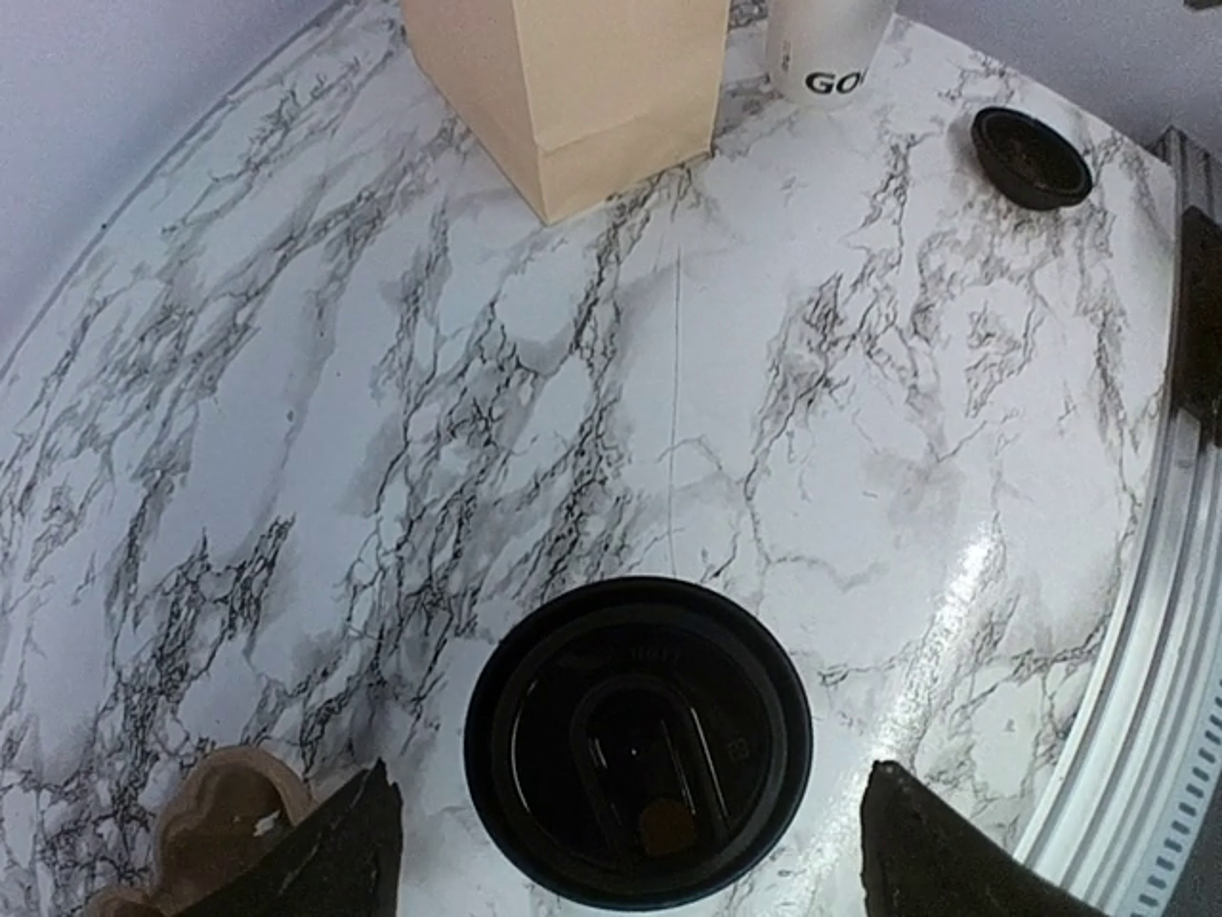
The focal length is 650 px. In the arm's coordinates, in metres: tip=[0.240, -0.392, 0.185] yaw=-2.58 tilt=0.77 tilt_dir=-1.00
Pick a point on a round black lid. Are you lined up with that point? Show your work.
Round black lid: pixel (638, 717)
Where the gripper would land, going straight down: (632, 769)
Offset right in the image ≈ 0.001 m
Offset up in the image ≈ 0.013 m
Image right, in the arm's axes = (cos(yaw), sin(yaw)) = (cos(-2.58), sin(-2.58)) = (-0.846, -0.533)
Image up, in the arm's axes = (-sin(yaw), cos(yaw)) = (0.533, -0.846)
Move = offset right * image right + offset up * image up = 0.001 * (-0.846, -0.533) + 0.013 * (0.533, -0.846) = (0.006, -0.012) m
Target = tip + move = (0.240, -0.392) + (0.006, -0.012) = (0.246, -0.404) m
Length of the move = sqrt(0.006^2 + (-0.012)^2) = 0.013 m
Lined up (within 0.02 m)? 0.013 < 0.02, so yes
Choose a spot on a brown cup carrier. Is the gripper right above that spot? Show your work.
Brown cup carrier: pixel (235, 807)
Where the gripper would land, going straight down: (632, 769)
Offset right in the image ≈ -0.176 m
Offset up in the image ≈ -0.044 m
Image right, in the arm's axes = (cos(yaw), sin(yaw)) = (cos(-2.58), sin(-2.58)) = (-0.846, -0.533)
Image up, in the arm's axes = (-sin(yaw), cos(yaw)) = (0.533, -0.846)
Move = offset right * image right + offset up * image up = -0.176 * (-0.846, -0.533) + (-0.044) * (0.533, -0.846) = (0.125, 0.131) m
Target = tip + move = (0.240, -0.392) + (0.125, 0.131) = (0.365, -0.261) m
Length of the move = sqrt(0.125^2 + 0.131^2) = 0.181 m
Lined up (within 0.02 m)? 0.181 >= 0.02, so no
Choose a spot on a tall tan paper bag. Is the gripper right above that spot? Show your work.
Tall tan paper bag: pixel (587, 96)
Where the gripper would land, going straight down: (632, 769)
Offset right in the image ≈ -0.016 m
Offset up in the image ≈ 0.271 m
Image right, in the arm's axes = (cos(yaw), sin(yaw)) = (cos(-2.58), sin(-2.58)) = (-0.846, -0.533)
Image up, in the arm's axes = (-sin(yaw), cos(yaw)) = (0.533, -0.846)
Move = offset right * image right + offset up * image up = -0.016 * (-0.846, -0.533) + 0.271 * (0.533, -0.846) = (0.158, -0.221) m
Target = tip + move = (0.240, -0.392) + (0.158, -0.221) = (0.398, -0.613) m
Length of the move = sqrt(0.158^2 + (-0.221)^2) = 0.272 m
Lined up (within 0.02 m)? 0.272 >= 0.02, so no
